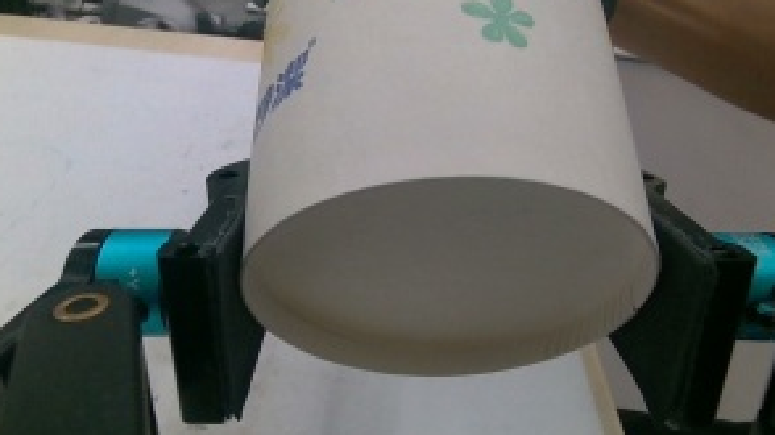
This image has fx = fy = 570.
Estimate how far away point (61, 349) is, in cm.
6.1
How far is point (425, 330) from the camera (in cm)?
8.4
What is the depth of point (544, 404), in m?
0.244
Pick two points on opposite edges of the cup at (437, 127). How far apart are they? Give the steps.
Actual span ~ 5.1 cm
Endpoints: (254, 127), (628, 127)
Apparent span = 628 - 254 = 374 px
